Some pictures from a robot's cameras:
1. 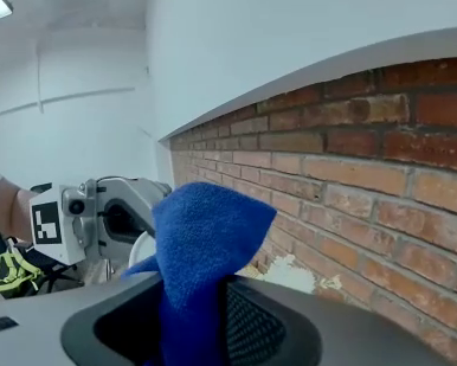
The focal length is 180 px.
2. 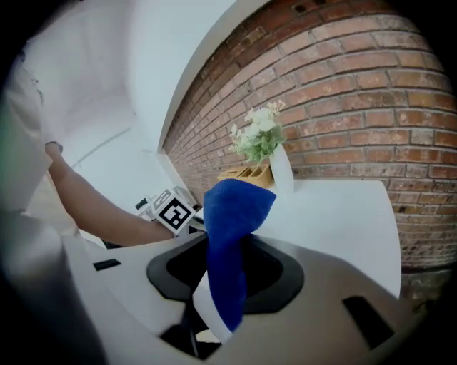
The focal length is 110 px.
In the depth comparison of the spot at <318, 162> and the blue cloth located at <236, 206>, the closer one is the blue cloth located at <236, 206>.
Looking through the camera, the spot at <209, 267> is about 9 cm away.
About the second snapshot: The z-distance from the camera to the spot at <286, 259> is 6 cm.
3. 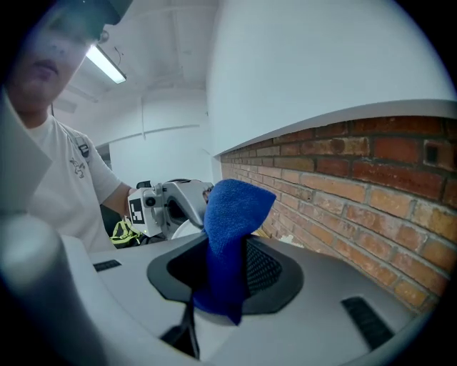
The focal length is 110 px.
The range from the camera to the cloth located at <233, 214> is 10 cm.
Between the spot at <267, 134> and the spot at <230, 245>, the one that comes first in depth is the spot at <230, 245>.
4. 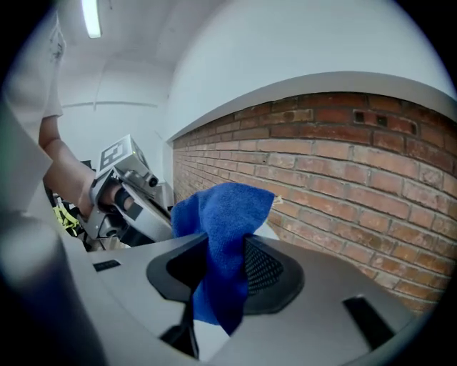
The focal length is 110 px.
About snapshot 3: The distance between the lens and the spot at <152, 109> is 184 cm.
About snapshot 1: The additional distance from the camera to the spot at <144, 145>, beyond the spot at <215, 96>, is 157 cm.
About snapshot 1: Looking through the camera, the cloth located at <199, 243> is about 9 cm away.
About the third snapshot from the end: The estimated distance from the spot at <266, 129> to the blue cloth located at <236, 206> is 26 cm.
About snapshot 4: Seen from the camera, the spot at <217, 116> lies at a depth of 58 cm.
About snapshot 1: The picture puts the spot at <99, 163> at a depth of 184 cm.
